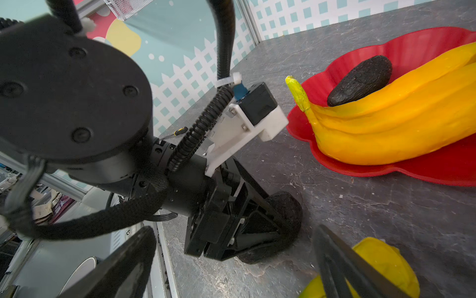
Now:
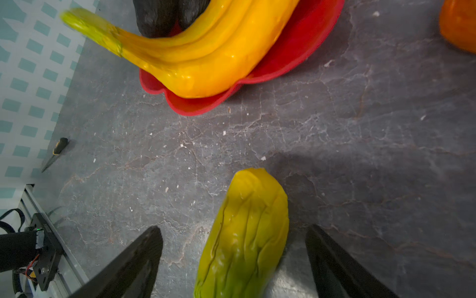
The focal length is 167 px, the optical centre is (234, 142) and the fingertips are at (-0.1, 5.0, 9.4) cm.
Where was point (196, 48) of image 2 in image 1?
[347, 124]
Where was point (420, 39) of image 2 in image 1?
out of view
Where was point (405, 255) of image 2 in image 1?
out of view
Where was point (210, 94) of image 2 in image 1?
[347, 162]
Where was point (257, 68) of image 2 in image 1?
[399, 163]
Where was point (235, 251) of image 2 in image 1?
out of view
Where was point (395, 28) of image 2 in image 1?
out of view
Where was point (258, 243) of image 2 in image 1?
out of view
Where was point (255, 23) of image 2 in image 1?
[419, 132]
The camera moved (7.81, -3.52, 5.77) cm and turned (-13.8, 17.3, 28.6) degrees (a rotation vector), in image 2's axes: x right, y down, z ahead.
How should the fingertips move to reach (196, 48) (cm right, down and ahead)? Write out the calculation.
Same point in image 1: (347, 124)
Lens distortion: small
Corrected for the turn = (347, 124) rotated by (13.8, -17.3, -28.6) degrees = (262, 49)
Shift in x = 262 - 196 = 66 px
Pixels from centre = 262 - 234 = 28 px
Depth = (focal length * move right - pixels from centre * move ahead) / shift = (167 * 7.81 - 28 * 5.77) / 66 = (1304.27 - 161.56) / 66 = 1142.71 / 66 = 17.3 cm
Right of the camera ~ -3.9 cm
Down from the camera ~ -9.1 cm
From the fingertips = (right, down, depth) - fingertips = (-3.9, -9.1, 17.3) - (-0.1, 5.0, 9.4) = (-3.8, -14.1, 7.9) cm
Between the fingers? no
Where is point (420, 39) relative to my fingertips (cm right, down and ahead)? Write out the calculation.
Same point in image 1: out of view, so can't triangulate
Depth by eye ~ 11.5 cm
Right of the camera ~ 12.9 cm
Down from the camera ~ -6.6 cm
From the fingertips = (right, down, depth) - fingertips = (12.9, -6.6, 11.5) - (-0.1, 5.0, 9.4) = (13.0, -11.6, 2.1) cm
Between the fingers? no
